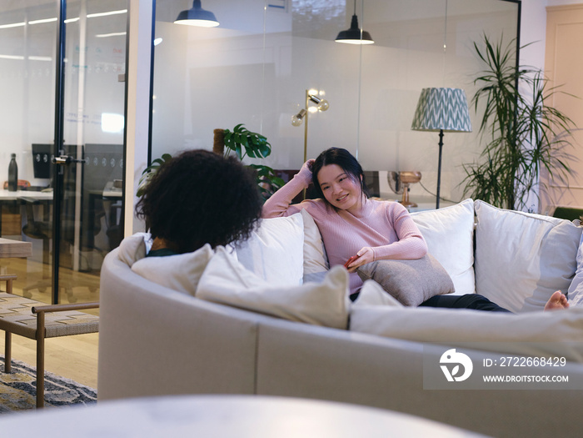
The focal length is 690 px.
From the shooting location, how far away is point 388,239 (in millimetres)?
2887

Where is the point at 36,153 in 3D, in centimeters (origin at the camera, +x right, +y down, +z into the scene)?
(-179, -46, 484)

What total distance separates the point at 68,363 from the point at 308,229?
1.54 meters

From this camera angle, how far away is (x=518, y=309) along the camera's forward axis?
122 inches

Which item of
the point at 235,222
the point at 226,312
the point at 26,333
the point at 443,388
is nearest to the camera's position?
the point at 443,388

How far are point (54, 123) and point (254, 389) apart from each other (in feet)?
12.9

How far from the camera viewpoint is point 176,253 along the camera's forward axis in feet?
6.15

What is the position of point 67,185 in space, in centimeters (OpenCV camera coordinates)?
(-157, -23, 483)

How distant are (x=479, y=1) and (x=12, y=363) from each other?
4514 millimetres

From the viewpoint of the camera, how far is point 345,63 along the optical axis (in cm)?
495

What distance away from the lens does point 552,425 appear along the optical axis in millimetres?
1109

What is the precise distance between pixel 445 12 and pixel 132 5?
2.58 m

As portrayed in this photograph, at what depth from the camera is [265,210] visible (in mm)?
2922

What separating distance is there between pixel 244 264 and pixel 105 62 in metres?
2.77

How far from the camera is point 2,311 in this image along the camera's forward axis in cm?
291

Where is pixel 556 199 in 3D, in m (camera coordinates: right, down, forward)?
(2.39, -0.17, 6.22)

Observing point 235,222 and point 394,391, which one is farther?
point 235,222

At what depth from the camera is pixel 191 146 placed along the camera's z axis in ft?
14.3

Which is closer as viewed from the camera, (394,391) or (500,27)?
(394,391)

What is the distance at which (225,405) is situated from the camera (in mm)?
753

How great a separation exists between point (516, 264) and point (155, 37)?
2567 millimetres

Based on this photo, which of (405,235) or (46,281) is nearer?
(405,235)

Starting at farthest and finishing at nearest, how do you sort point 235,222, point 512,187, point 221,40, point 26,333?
point 512,187 → point 221,40 → point 26,333 → point 235,222
